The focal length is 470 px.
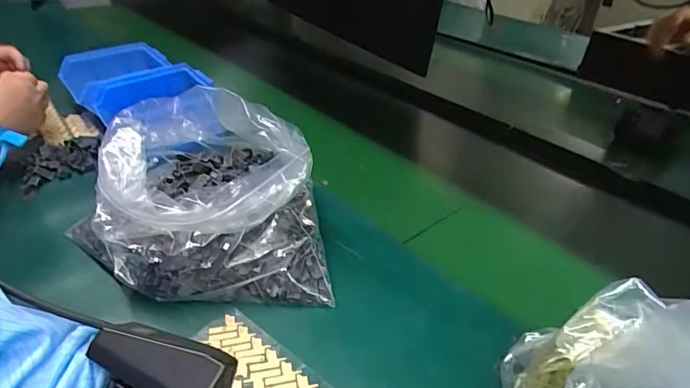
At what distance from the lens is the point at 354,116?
814mm

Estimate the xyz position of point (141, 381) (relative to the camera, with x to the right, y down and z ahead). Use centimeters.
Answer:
(-9.8, 9.0, 22.4)

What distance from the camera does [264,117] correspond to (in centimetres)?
44.6

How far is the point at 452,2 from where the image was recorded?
138.0 centimetres

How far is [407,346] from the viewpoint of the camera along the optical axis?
36.8cm

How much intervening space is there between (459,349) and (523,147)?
379 mm

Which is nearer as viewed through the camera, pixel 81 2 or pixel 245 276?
pixel 245 276

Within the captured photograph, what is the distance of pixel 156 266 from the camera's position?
0.38 meters

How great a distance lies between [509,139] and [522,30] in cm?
71.3

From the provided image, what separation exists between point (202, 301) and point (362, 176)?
0.878 ft

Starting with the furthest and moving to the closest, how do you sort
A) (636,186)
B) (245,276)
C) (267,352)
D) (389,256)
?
(636,186) → (389,256) → (245,276) → (267,352)

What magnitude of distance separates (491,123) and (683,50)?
34.7 centimetres

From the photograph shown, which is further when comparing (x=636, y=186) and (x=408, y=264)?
(x=636, y=186)

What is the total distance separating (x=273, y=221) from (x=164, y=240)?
91mm

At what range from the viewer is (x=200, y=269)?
1.281 ft

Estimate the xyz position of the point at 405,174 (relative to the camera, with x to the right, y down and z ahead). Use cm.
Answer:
(7.6, -2.5, 58.3)

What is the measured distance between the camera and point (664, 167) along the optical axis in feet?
2.17

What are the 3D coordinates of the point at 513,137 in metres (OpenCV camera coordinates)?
(0.244, -0.082, 0.674)

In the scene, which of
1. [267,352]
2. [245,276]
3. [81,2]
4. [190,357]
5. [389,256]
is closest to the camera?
[190,357]

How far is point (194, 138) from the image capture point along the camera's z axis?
0.48 meters

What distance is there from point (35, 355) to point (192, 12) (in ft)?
3.75

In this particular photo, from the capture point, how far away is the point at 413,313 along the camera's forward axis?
39.1 cm

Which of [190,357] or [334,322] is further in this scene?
[334,322]
